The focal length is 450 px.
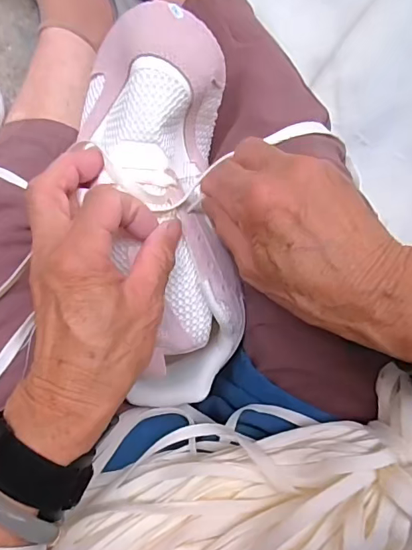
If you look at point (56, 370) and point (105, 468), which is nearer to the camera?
point (56, 370)

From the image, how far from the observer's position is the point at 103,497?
0.274 metres

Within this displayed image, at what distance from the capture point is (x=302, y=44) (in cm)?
59.8

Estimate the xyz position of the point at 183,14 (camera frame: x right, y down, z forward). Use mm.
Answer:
(-13, -145, 262)

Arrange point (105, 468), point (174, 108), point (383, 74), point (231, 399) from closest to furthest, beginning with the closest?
point (174, 108), point (105, 468), point (231, 399), point (383, 74)

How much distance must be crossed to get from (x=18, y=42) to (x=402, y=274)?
580 mm

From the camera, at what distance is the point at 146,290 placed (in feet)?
0.758

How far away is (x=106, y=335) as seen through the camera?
211mm

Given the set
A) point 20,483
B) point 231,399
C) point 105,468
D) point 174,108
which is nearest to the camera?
point 20,483

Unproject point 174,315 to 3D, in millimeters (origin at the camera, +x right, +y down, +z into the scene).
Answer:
(-20, 25, 278)

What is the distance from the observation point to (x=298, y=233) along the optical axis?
8.33 inches

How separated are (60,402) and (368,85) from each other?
560 millimetres

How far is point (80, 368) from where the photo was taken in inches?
8.24

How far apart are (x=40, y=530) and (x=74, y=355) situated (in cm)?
8.1

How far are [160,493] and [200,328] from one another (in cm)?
10.4

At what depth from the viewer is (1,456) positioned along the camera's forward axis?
197 mm

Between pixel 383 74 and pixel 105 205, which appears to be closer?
pixel 105 205

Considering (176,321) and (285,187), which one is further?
(176,321)

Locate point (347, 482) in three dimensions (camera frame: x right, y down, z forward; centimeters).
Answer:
(7.4, 10.9, 23.5)

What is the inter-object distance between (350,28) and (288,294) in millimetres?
513

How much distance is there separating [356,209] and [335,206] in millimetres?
13

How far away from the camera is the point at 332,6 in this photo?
1.968ft

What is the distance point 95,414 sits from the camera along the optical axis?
0.699ft
